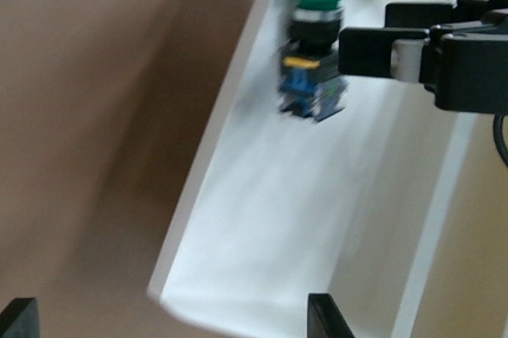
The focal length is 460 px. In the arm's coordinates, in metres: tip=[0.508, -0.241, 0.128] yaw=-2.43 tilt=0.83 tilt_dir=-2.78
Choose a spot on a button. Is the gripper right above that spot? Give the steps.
Button: pixel (313, 44)
Where the gripper would land: (10, 190)
Offset right in the image ≈ 0.150 m
Offset up in the image ≈ 0.071 m
Image right, in the arm's axes = (cos(yaw), sin(yaw)) = (cos(-2.43), sin(-2.43)) = (-0.757, -0.653)
Image up, in the arm's axes = (-sin(yaw), cos(yaw)) = (0.653, -0.757)
Move = offset right · image right + offset up · image up = 0.150 · (-0.757, -0.653) + 0.071 · (0.653, -0.757) = (-0.067, -0.152) m
New position = tip + move = (0.508, -0.241) + (-0.067, -0.152) = (0.441, -0.393) m
Length of the move = √((-0.067)² + (-0.152)²) = 0.166 m
Lined up (within 0.02 m)? 0.166 ≥ 0.02, so no
